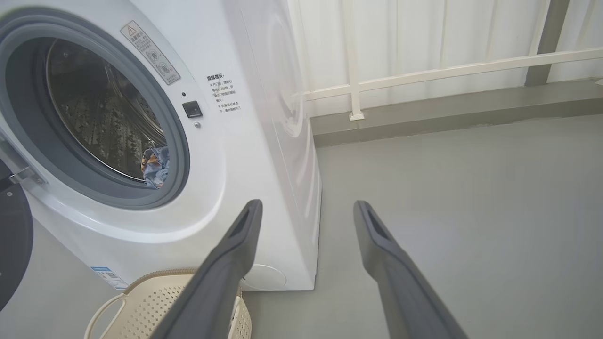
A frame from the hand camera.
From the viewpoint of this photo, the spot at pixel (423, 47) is 105.3 cm away.
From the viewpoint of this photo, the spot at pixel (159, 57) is 29.5 cm away.
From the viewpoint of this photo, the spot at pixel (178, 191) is 43.7 cm away.
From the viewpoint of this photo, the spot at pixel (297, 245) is 46.3 cm away.
